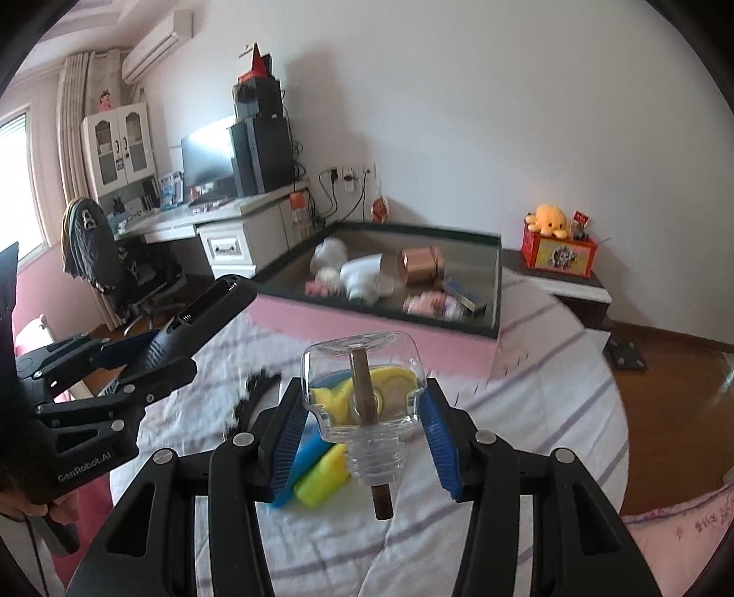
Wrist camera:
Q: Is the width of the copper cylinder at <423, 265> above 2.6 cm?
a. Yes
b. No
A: a. Yes
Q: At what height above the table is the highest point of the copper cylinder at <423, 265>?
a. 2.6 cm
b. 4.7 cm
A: b. 4.7 cm
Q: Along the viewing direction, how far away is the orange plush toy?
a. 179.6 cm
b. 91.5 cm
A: b. 91.5 cm
